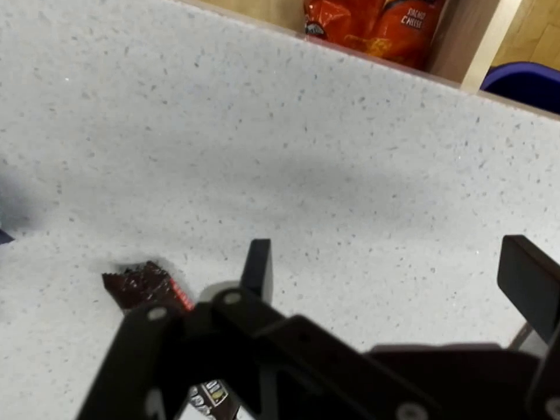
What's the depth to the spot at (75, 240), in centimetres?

Around 25.2 centimetres.

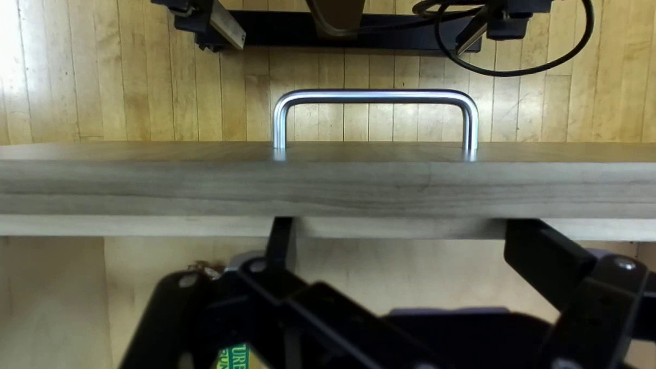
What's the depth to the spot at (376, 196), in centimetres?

Around 14.4 centimetres.

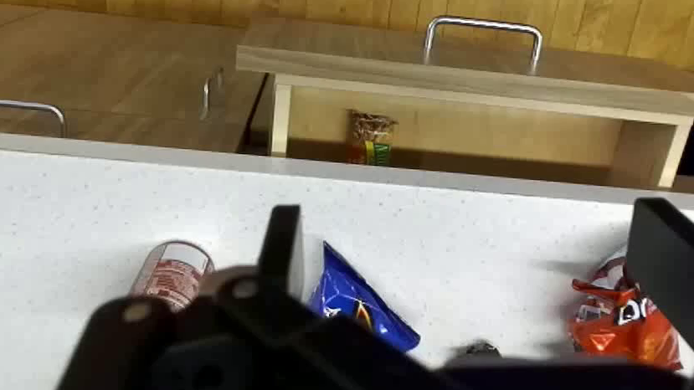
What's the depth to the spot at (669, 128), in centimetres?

Around 52.2 centimetres.

